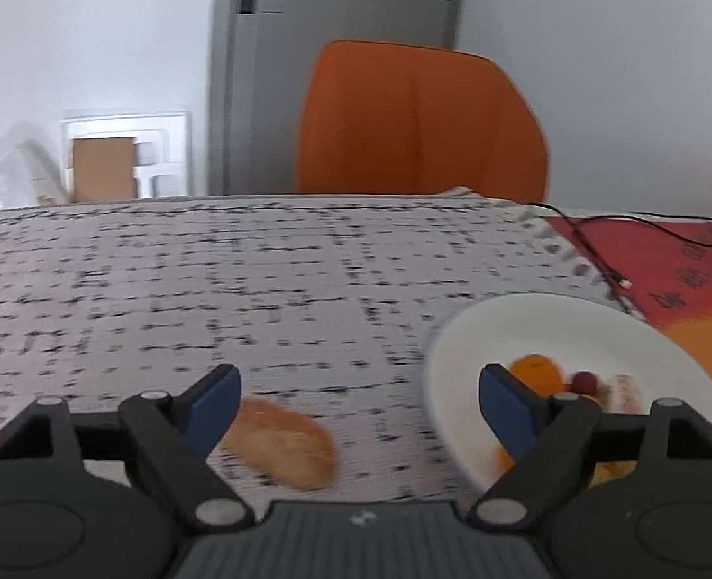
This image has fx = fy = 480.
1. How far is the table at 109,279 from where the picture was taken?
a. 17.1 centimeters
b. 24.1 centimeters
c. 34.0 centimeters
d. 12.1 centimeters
c
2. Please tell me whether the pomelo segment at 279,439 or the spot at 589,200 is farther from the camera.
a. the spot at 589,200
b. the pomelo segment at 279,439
a
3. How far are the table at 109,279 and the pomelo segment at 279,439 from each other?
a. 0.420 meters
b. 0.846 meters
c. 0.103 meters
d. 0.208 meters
d
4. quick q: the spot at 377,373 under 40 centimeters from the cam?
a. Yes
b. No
a
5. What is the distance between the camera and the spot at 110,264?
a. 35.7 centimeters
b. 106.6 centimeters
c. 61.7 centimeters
a
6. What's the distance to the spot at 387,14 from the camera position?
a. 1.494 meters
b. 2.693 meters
a
